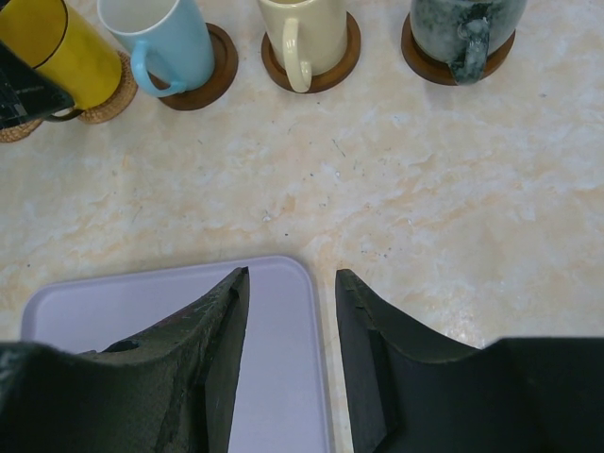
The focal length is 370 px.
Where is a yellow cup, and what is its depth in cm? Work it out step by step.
Position in the image: (44, 32)
Endpoints: (39, 71), (85, 20)
Size in the image = sqrt((85 - 39)**2 + (71 - 20)**2) = 69 px
Physical size ~ 6.8 cm
Depth = focal length * physical size / size in the image = 370 * 6.8 / 69 = 36.5 cm
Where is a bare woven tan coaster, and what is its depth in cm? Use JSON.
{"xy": [123, 96], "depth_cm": 43.0}
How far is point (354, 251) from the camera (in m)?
0.349
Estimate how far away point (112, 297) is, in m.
0.377
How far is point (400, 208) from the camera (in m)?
0.351
